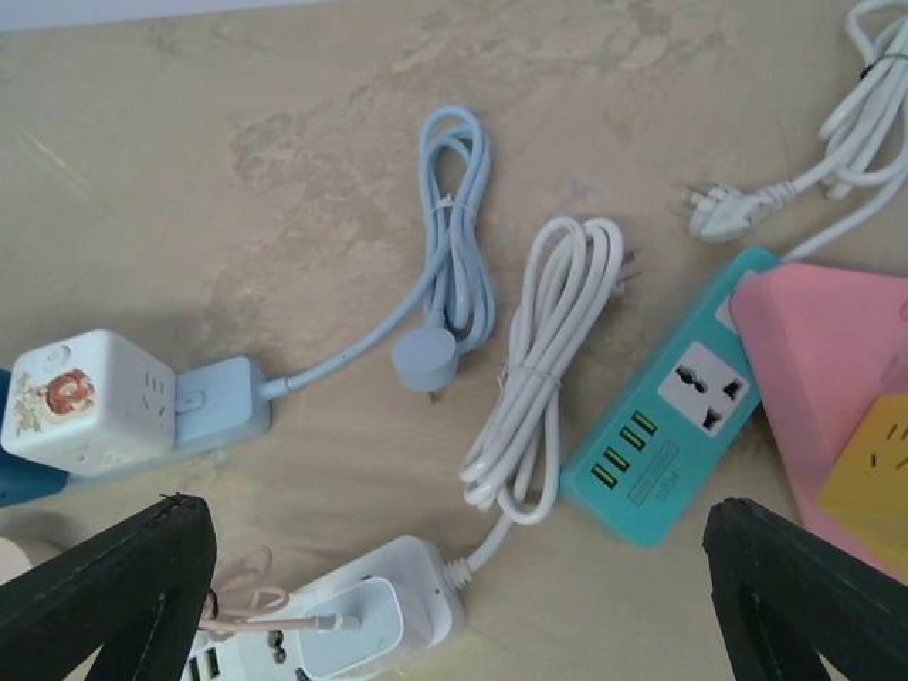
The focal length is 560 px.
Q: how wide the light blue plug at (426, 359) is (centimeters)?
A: The estimated width of the light blue plug at (426, 359) is 3.3 centimeters.
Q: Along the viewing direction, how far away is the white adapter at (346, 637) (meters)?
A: The estimated depth of the white adapter at (346, 637) from the camera is 0.208 meters.
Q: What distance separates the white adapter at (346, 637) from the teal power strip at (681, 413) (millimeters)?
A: The estimated distance from the teal power strip at (681, 413) to the white adapter at (346, 637) is 173 millimeters.
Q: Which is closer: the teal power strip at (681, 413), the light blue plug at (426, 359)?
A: Between the teal power strip at (681, 413) and the light blue plug at (426, 359), the lens is nearest to the teal power strip.
